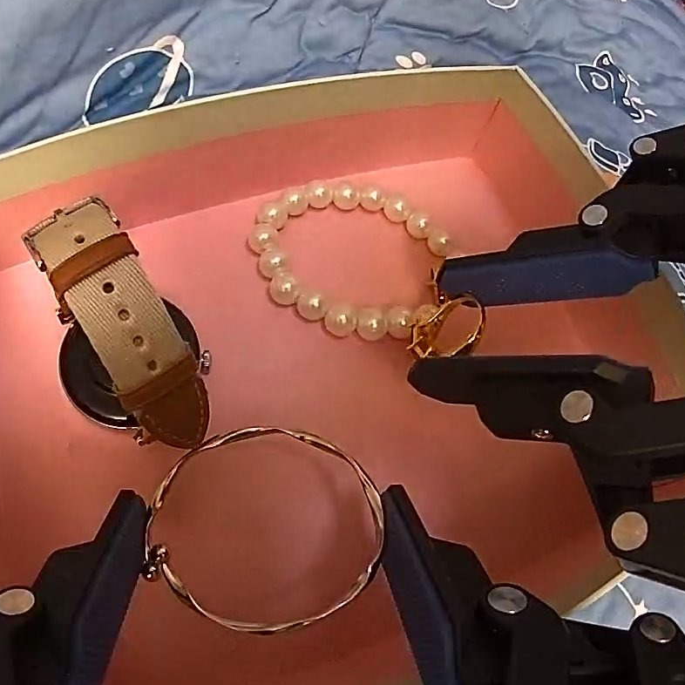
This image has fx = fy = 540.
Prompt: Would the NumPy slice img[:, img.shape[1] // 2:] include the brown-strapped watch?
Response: no

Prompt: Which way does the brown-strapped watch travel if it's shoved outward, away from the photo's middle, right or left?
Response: left

